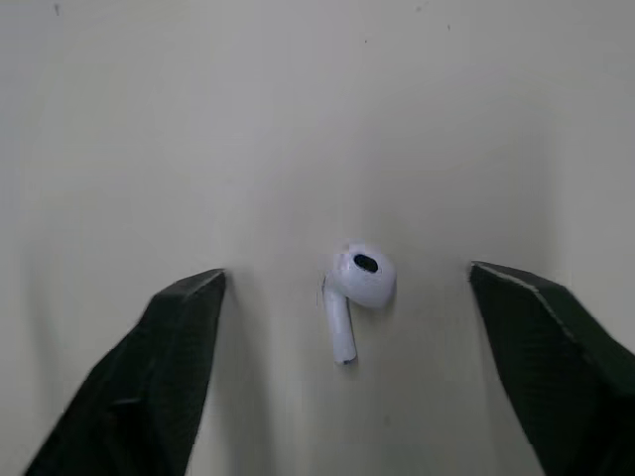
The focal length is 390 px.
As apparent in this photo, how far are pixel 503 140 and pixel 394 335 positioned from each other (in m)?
0.057

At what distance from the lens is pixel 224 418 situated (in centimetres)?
11.0

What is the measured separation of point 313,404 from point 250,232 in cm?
5.0

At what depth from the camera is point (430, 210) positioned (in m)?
0.100

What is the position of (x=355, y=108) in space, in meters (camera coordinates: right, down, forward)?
(0.009, -0.034, 0.101)

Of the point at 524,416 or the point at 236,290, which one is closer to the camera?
the point at 524,416

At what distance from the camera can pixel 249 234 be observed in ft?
0.348

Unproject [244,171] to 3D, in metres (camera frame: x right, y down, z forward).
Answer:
(-0.020, -0.018, 0.105)

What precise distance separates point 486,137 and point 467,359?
0.187 ft

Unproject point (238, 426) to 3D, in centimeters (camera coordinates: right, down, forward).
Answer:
(-2.3, 5.3, 10.9)

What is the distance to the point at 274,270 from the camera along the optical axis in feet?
0.346

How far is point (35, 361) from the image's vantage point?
0.390 ft

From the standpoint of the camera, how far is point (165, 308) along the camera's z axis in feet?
0.241

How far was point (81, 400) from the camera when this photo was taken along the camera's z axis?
6.2 centimetres

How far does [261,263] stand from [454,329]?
5.4 centimetres

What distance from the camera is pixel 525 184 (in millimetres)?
97

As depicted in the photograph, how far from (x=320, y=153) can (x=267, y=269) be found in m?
0.034

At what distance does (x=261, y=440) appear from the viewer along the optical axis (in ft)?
0.356
